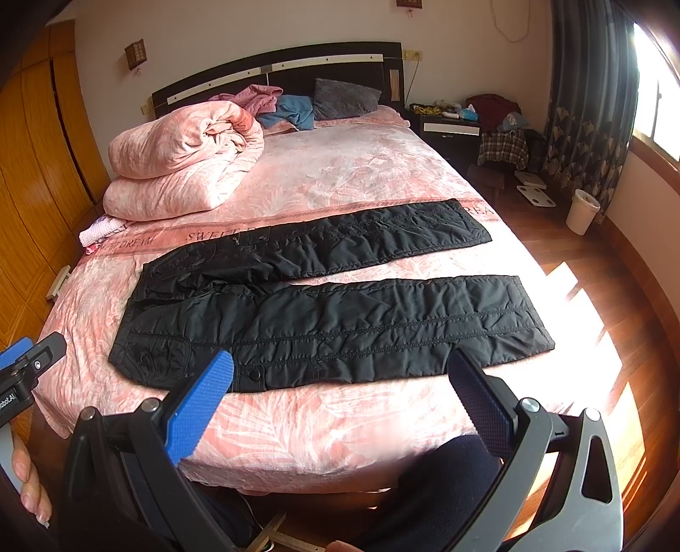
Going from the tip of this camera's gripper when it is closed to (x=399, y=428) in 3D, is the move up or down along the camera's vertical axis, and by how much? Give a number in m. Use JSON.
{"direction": "down", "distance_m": 0.180}

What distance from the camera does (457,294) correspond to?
1.553ft

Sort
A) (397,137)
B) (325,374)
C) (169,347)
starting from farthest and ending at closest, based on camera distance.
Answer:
(397,137), (169,347), (325,374)

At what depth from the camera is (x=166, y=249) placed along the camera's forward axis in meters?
0.686

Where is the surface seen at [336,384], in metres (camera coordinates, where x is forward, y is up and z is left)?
(0.387, -0.167, 0.007)

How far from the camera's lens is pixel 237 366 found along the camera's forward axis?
410 millimetres

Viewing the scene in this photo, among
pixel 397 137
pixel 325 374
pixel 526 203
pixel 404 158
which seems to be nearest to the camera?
pixel 325 374

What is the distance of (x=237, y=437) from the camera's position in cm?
32.3

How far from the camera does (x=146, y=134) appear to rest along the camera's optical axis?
0.676 meters

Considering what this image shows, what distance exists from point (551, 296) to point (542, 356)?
0.192 metres

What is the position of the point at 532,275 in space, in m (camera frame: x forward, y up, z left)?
(0.521, 0.006, -0.475)

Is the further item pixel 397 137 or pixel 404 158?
pixel 397 137

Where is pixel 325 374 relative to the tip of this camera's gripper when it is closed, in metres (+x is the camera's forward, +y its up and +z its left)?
(0.259, -0.114, 0.025)

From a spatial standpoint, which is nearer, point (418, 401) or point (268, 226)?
point (418, 401)

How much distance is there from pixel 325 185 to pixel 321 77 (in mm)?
1294

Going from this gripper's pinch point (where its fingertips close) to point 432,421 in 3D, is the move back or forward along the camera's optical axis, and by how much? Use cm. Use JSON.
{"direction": "forward", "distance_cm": 19.5}

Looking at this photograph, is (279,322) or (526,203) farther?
(526,203)

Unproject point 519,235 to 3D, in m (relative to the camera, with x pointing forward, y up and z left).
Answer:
(1.320, 0.258, -1.096)

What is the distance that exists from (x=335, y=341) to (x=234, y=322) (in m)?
0.206

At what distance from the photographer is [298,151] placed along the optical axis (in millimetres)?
1107

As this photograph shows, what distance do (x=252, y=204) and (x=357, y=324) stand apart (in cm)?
58.2

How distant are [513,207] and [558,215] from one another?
1.490ft

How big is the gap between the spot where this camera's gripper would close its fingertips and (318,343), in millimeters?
318

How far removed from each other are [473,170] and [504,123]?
0.605 metres

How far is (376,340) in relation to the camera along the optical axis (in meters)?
0.425

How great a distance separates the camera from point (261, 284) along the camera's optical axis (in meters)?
0.537

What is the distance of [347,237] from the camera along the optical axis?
0.609 meters
